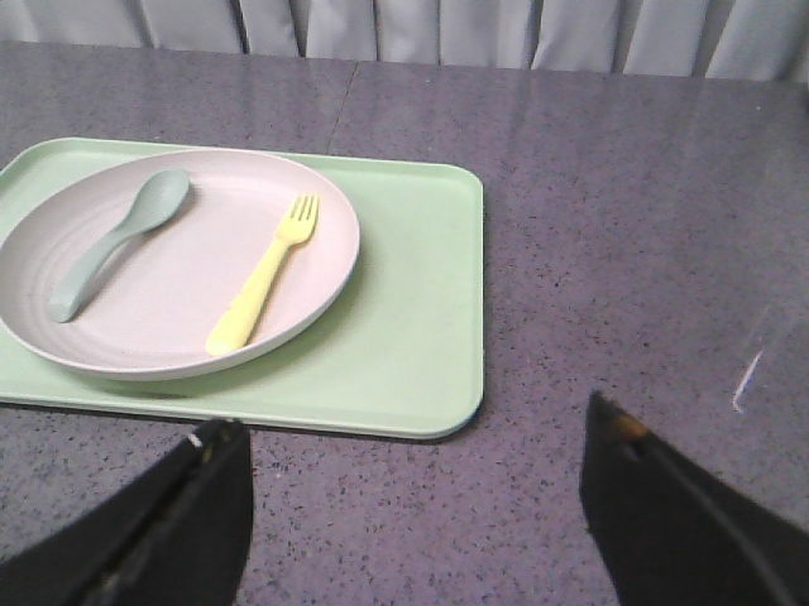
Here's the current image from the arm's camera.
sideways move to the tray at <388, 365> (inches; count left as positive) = 0.5
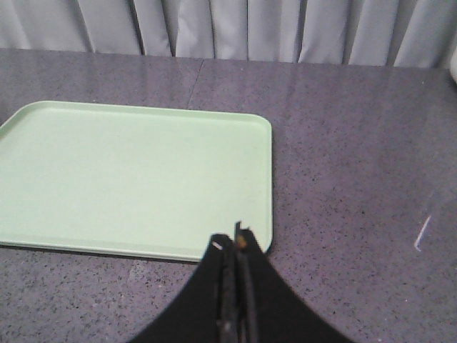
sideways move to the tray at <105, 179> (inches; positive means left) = 5.9
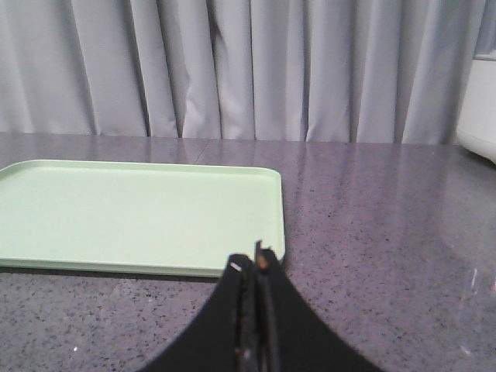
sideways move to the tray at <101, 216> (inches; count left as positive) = 6.2
